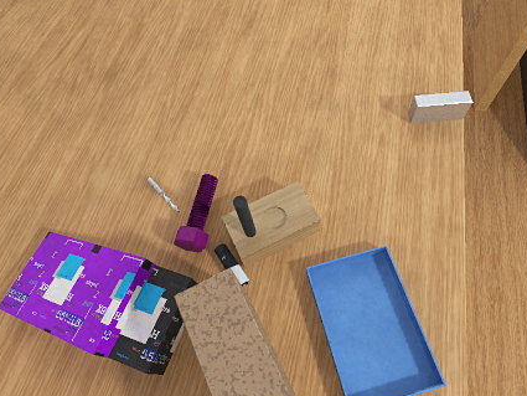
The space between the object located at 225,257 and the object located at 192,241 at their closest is 0.4 inches.
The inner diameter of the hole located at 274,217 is 1.0 inches.
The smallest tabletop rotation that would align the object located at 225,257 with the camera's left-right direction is 57 degrees.
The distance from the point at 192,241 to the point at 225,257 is 1.5 inches.
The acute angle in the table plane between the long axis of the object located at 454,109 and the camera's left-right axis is 2 degrees.
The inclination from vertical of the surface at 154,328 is 90 degrees.
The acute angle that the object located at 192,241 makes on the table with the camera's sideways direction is 79 degrees.
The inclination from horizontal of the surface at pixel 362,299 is 0 degrees.
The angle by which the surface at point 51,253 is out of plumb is 73 degrees.
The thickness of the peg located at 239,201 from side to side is 0.5 inches.
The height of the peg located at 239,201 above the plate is 2.7 inches.
